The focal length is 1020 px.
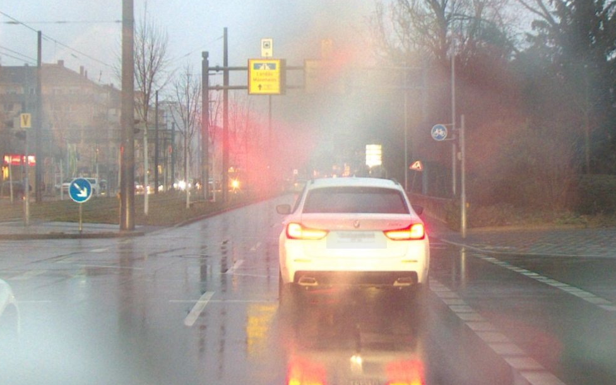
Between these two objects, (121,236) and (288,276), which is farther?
(121,236)

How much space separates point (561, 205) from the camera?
3426 centimetres

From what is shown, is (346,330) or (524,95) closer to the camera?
(346,330)

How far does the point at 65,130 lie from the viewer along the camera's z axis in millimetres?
30698

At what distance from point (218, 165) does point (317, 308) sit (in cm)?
4005

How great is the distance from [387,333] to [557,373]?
3651 mm

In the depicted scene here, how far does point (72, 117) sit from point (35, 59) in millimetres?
1936

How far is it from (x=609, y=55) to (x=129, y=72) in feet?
77.8

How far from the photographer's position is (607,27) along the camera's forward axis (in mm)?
44066

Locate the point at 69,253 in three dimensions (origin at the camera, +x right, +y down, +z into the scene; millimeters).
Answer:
(-6082, 1479, 26204)

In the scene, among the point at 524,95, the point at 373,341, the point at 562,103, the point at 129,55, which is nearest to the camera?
the point at 373,341

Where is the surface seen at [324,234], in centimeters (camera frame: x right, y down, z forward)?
(18, 44, 1138)

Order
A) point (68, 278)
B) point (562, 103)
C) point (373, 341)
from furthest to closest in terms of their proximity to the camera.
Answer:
1. point (562, 103)
2. point (68, 278)
3. point (373, 341)

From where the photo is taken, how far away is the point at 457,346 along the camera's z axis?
443 inches

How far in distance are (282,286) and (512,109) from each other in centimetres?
3001

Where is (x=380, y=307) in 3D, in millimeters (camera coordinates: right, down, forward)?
(812, 1227, 11389)

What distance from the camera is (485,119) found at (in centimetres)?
4067

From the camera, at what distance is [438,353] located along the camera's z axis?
11.2m

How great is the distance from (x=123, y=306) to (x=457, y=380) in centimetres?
1645

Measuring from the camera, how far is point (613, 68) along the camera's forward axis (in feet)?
143

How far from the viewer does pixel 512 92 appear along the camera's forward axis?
4026cm

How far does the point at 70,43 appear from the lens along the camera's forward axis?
100.0ft

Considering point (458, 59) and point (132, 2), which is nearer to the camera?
point (132, 2)
